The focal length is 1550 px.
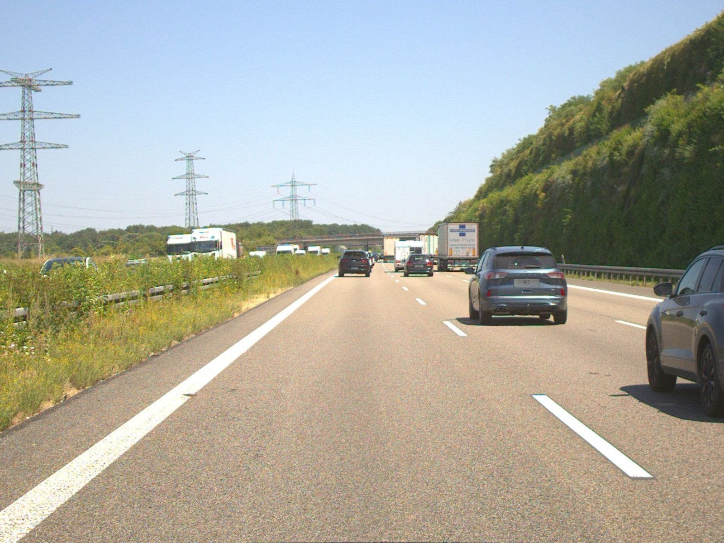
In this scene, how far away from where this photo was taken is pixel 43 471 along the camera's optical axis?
10838mm

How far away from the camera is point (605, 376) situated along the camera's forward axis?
18.9 meters

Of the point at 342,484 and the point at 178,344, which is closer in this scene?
the point at 342,484

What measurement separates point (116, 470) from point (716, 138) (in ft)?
226

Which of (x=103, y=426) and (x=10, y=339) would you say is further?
(x=10, y=339)

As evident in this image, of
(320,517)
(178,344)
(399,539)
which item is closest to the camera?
(399,539)

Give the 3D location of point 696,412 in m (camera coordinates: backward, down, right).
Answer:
(-14.54, 1.32, 3.14)

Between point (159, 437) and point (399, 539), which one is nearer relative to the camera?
point (399, 539)

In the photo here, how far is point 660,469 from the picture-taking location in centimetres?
1085

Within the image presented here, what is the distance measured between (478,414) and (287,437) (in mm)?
2544

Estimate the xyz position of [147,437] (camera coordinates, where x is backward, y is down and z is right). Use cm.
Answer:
(-1272, 135, -176)

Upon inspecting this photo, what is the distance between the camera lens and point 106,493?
387 inches

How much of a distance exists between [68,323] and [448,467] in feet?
40.1

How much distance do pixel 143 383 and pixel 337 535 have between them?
9911 mm

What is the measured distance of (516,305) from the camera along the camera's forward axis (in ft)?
101

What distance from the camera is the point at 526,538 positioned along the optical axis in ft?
27.1

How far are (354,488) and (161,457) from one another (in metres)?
2.06

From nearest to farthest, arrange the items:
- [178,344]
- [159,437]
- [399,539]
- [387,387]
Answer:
1. [399,539]
2. [159,437]
3. [387,387]
4. [178,344]

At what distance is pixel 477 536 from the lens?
27.3 feet

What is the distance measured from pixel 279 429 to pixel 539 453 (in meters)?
2.60

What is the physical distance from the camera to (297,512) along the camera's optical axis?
30.1ft

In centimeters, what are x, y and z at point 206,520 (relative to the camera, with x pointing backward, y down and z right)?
(-882, 141, -88)

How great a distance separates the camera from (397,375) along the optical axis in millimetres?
19049
